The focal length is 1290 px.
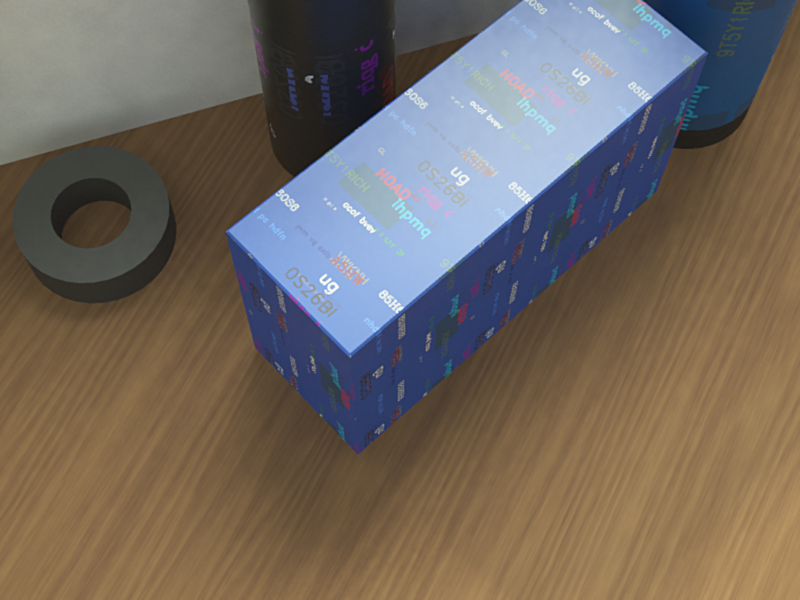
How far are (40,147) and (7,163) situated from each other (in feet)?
0.053

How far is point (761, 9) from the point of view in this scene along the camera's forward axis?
46.4 cm

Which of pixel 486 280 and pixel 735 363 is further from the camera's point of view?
pixel 735 363

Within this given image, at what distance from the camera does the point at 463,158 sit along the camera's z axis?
431 mm

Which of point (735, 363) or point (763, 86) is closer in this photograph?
point (735, 363)

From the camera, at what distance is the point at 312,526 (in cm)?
47.9

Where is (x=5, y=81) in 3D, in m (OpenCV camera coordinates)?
(-0.152, -0.084, 0.498)

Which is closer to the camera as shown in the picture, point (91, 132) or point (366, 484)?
point (366, 484)

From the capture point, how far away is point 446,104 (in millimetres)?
440

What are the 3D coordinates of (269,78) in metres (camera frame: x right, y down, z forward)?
(-0.049, -0.082, 0.480)

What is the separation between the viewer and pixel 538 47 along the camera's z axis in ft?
1.478

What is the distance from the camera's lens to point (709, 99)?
1.687 ft

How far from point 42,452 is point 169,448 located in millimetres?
48

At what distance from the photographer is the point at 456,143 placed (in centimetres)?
43.4

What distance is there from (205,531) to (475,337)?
12.5 cm

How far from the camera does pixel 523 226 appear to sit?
437 mm

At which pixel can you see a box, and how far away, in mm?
(461, 204), 424 mm

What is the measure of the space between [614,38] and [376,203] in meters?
0.106
